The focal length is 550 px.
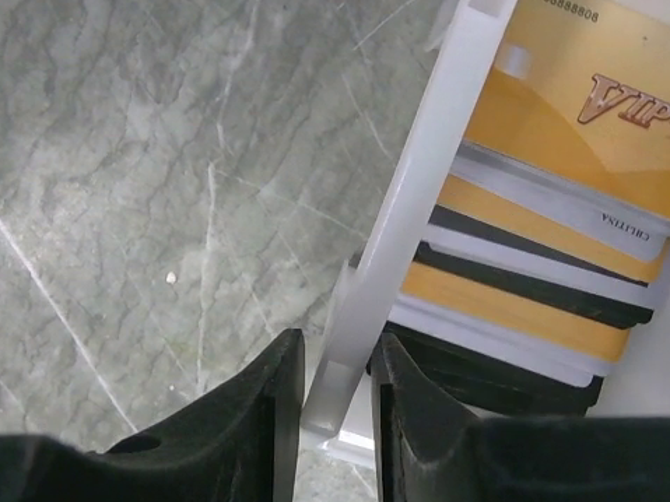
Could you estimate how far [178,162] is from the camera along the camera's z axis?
201mm

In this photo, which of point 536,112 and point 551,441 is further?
point 536,112

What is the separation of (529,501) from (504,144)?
150 millimetres

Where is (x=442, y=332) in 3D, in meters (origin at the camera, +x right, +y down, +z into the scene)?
(0.037, 0.028, 0.189)

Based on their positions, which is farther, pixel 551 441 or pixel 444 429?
pixel 444 429

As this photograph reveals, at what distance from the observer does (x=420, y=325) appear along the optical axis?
0.189 meters

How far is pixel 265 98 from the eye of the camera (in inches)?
7.59

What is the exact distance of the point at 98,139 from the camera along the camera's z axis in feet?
0.659

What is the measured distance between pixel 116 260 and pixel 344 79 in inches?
4.29

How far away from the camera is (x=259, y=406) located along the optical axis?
9.5 cm

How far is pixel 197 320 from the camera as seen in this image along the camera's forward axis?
0.712 ft

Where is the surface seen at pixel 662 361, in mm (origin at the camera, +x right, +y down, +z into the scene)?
(109, 37, 175)

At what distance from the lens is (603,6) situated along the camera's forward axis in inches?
6.11

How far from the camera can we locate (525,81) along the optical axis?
0.163 meters

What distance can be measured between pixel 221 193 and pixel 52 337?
0.094m

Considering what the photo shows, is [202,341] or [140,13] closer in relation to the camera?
[140,13]

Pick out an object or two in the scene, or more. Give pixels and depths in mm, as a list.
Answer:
- credit cards [616,115]: 161 mm
- white tray [434,157]: 121 mm

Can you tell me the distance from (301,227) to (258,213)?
17 millimetres
